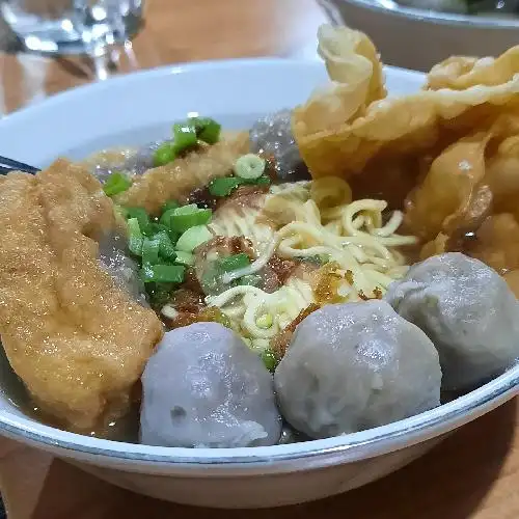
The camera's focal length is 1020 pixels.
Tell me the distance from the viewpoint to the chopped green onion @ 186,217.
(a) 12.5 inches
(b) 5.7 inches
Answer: (a)
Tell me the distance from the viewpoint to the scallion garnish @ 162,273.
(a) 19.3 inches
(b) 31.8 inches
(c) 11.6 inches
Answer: (c)
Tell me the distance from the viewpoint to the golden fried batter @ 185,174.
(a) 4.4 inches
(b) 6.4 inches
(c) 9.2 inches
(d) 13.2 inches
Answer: (d)
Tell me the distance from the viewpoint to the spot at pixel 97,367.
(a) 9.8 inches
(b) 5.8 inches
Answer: (a)
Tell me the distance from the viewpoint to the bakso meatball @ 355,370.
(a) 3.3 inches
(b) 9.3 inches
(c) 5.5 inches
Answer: (b)
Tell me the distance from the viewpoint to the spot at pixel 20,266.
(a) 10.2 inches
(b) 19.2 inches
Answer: (a)
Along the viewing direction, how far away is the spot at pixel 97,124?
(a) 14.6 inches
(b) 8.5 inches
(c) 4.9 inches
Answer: (a)
